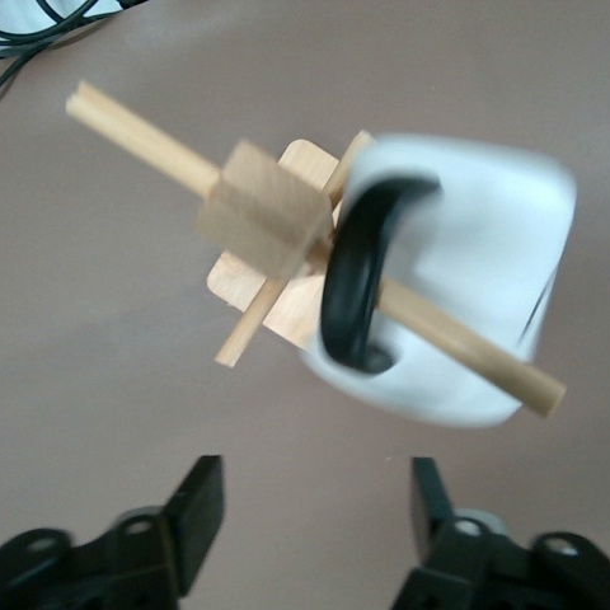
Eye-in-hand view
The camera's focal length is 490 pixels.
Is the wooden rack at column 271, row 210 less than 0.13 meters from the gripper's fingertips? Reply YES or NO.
YES
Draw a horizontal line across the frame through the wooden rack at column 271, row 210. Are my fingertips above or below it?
below
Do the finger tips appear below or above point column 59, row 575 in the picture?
above
